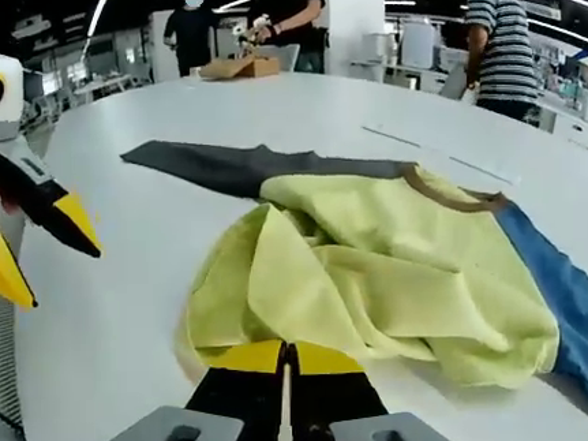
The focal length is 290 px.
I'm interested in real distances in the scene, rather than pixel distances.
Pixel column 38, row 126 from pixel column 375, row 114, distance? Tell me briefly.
It comes to 618.4 cm.
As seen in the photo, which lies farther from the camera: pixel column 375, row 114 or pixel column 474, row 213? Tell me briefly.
Pixel column 375, row 114 is the more distant one.
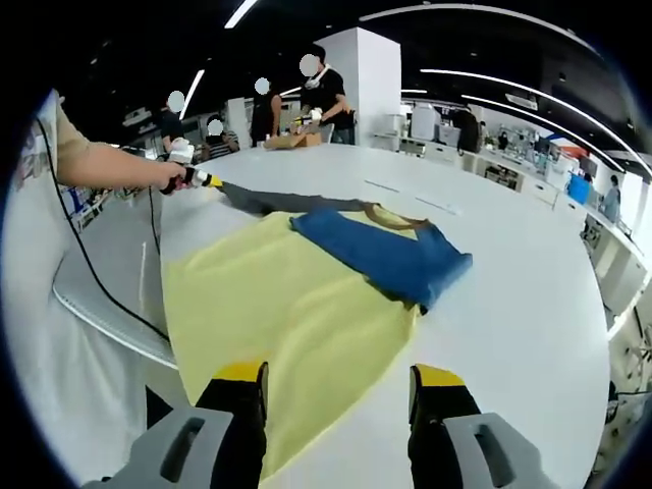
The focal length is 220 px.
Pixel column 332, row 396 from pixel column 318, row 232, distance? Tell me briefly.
It comes to 26.2 cm.
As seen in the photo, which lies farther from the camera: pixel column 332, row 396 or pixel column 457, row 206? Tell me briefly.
Pixel column 457, row 206 is the more distant one.
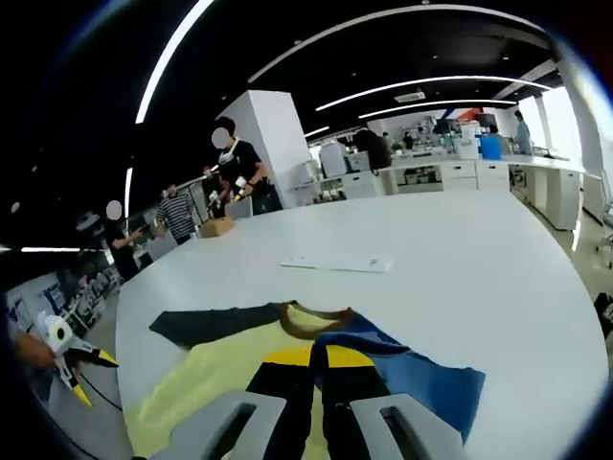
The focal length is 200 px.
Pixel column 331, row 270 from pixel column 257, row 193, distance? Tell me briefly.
It comes to 142.7 cm.
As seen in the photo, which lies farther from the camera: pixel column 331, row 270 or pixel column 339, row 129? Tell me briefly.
Pixel column 339, row 129 is the more distant one.
